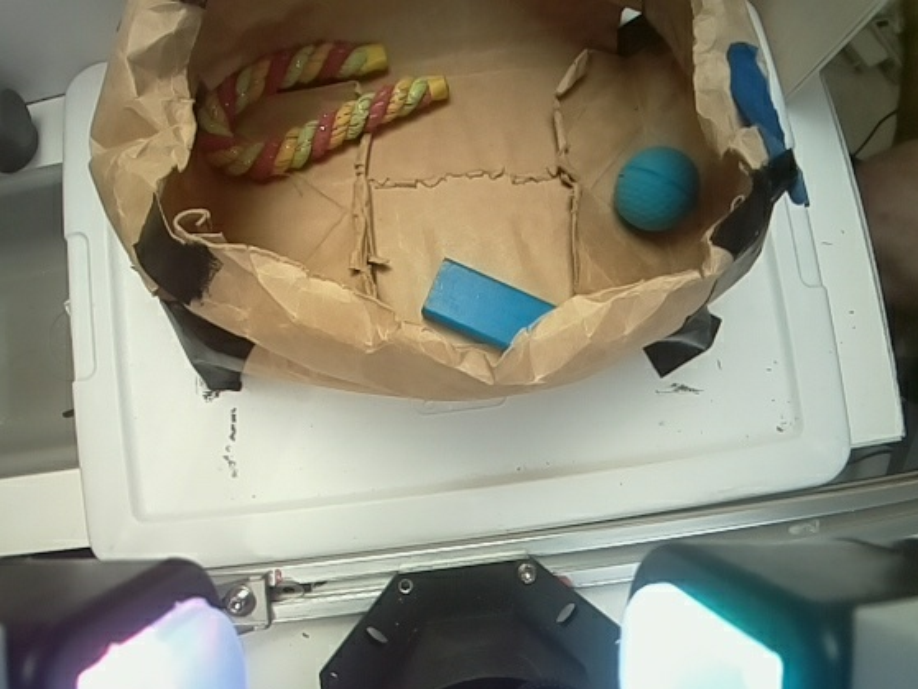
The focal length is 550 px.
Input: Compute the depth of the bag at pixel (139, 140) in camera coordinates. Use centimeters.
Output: 19.1 centimeters
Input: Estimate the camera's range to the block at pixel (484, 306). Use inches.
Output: 10.6 inches
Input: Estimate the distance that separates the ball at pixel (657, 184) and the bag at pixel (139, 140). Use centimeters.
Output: 22.5 centimeters
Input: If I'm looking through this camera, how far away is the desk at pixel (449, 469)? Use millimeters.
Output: 280 millimeters
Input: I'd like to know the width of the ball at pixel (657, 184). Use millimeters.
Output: 37 millimeters
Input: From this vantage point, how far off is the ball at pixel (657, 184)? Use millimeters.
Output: 252 millimeters
